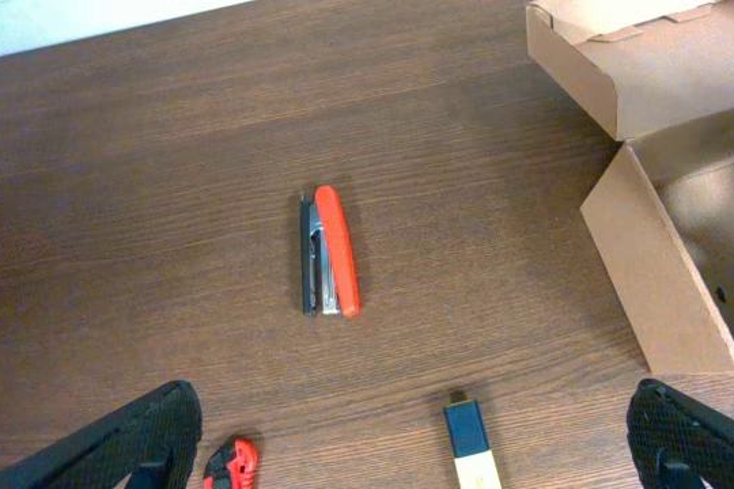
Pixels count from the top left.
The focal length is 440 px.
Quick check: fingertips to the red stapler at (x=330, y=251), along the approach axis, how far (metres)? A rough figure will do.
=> 0.23 m.
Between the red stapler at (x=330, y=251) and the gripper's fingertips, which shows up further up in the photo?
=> The red stapler at (x=330, y=251).
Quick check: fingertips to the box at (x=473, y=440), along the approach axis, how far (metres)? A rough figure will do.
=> 0.14 m.
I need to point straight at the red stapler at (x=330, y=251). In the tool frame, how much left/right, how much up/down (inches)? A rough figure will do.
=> 3 in left / 3 in down.
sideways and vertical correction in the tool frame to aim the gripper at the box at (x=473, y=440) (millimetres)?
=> 37 mm right / 175 mm down.
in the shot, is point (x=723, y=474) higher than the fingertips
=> No.
